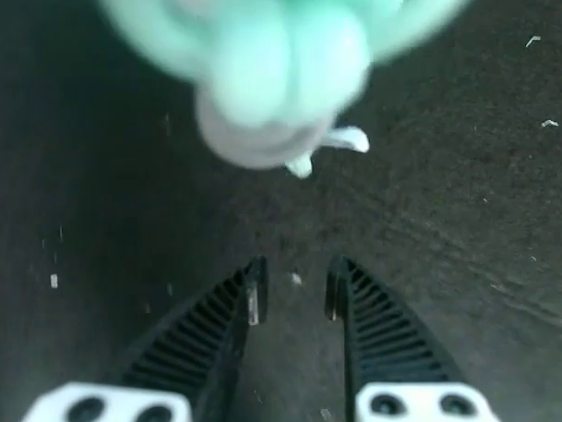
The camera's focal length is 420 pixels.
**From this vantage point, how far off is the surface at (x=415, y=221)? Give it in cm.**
24.6 cm

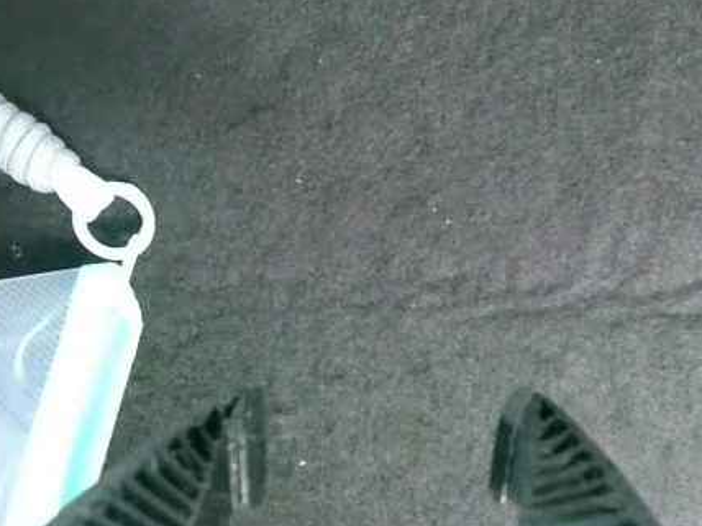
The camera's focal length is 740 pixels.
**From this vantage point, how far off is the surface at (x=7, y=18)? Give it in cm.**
22.0 cm

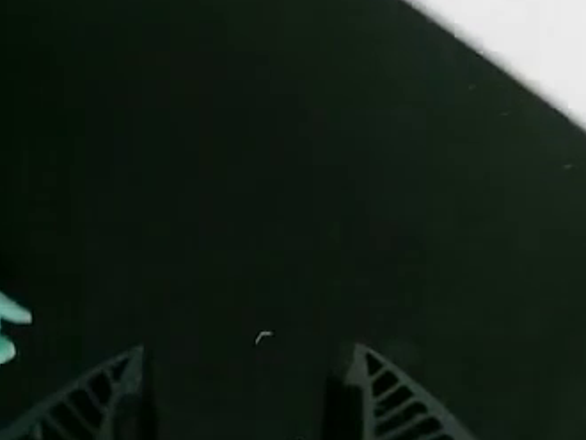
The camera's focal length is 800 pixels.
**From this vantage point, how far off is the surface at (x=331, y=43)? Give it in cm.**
38.6 cm

